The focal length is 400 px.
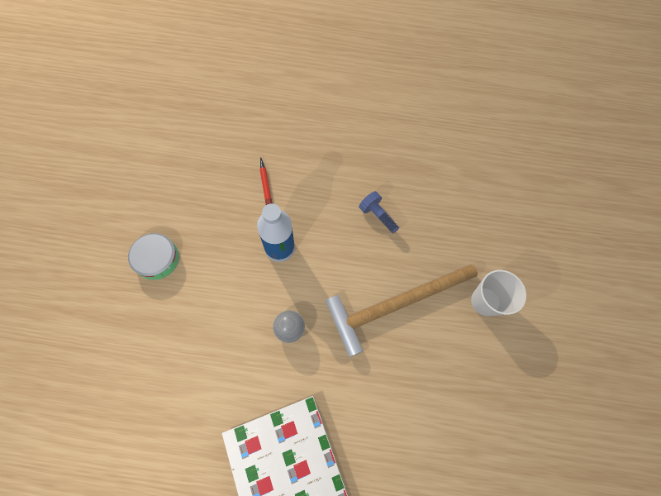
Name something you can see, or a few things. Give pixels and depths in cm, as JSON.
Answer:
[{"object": "cup", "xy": [499, 294], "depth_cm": 75.7}, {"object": "ball", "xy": [288, 326], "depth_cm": 67.6}, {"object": "marker", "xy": [265, 183], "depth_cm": 81.9}, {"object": "bolt", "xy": [375, 208], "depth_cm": 78.8}]

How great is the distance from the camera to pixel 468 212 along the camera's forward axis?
82.9 centimetres

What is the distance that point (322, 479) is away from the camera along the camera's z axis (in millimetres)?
623

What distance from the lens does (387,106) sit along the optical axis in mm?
918

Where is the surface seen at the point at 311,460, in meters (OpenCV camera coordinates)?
(-0.031, 0.339, 0.631)

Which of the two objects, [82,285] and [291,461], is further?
[82,285]

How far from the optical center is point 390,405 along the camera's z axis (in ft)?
2.267

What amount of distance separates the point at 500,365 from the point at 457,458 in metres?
0.178

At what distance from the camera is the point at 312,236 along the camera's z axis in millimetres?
797

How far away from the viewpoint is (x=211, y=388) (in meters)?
0.690

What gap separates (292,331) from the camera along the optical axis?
0.677 meters

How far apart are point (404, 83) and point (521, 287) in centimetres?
54.6

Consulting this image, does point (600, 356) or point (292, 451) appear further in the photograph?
point (600, 356)

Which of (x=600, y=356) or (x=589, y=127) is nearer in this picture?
(x=600, y=356)

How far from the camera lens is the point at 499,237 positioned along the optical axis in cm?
81.1

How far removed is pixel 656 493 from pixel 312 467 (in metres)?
0.574

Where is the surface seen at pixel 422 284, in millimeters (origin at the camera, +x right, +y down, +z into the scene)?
(179, 72, 770)

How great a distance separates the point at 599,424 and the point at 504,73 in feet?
2.570
